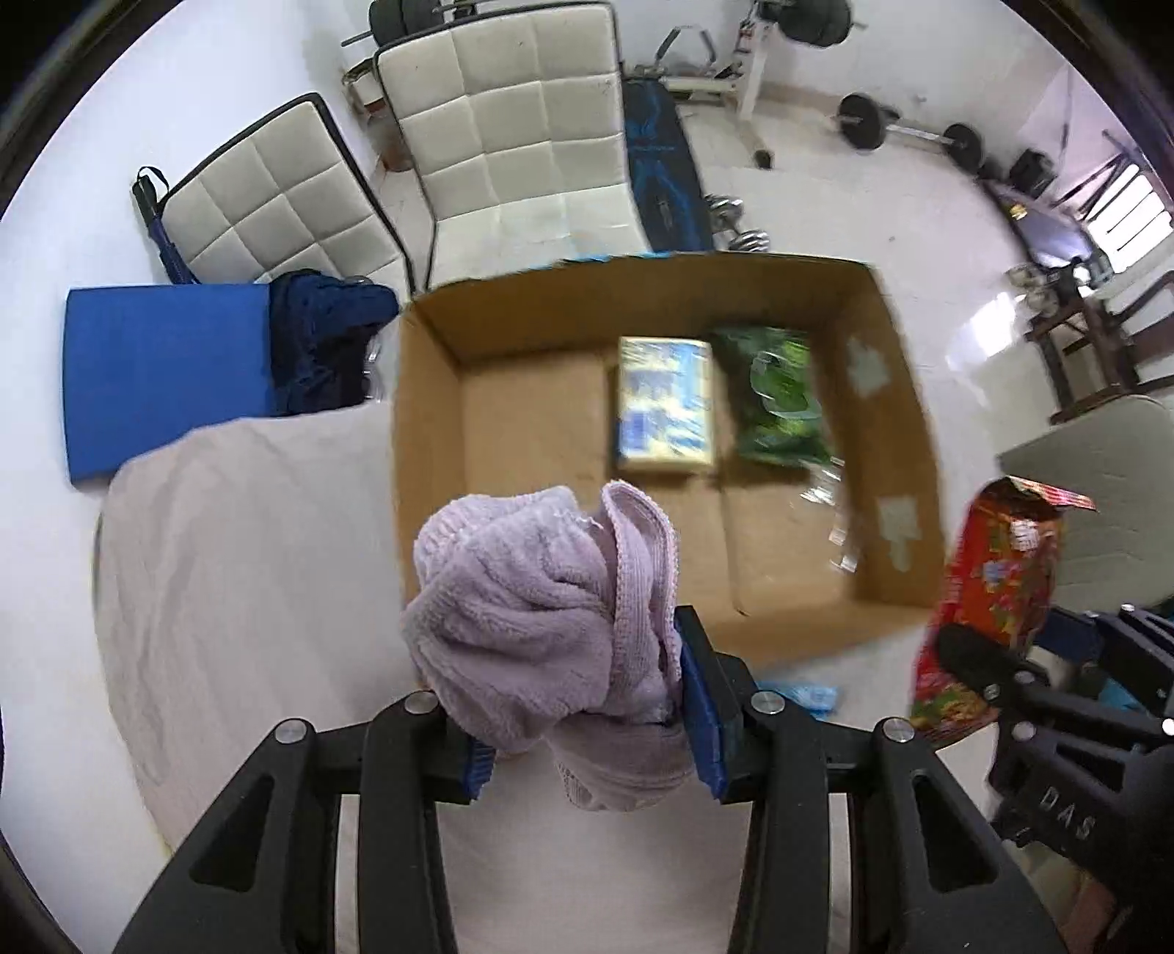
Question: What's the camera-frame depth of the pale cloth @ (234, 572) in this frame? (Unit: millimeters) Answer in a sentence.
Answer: The pale cloth @ (234, 572) lies at roughly 341 mm from the camera.

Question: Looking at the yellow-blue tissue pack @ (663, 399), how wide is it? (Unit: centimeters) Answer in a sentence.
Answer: The yellow-blue tissue pack @ (663, 399) is roughly 6.6 cm across.

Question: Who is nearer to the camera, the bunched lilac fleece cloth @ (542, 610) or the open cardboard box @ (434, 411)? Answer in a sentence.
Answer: Comparing the bunched lilac fleece cloth @ (542, 610) and the open cardboard box @ (434, 411), the smaller distance from the camera belongs to the bunched lilac fleece cloth.

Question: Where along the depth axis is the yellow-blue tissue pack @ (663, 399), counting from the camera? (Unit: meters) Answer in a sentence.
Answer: The camera sees the yellow-blue tissue pack @ (663, 399) at a depth of 0.301 m.

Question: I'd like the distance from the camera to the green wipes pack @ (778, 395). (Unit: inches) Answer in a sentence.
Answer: The distance between the lens and the green wipes pack @ (778, 395) is 11.7 in.

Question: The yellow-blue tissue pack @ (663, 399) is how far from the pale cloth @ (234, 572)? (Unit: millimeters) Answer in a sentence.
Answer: The distance from the pale cloth @ (234, 572) to the yellow-blue tissue pack @ (663, 399) is 427 mm.

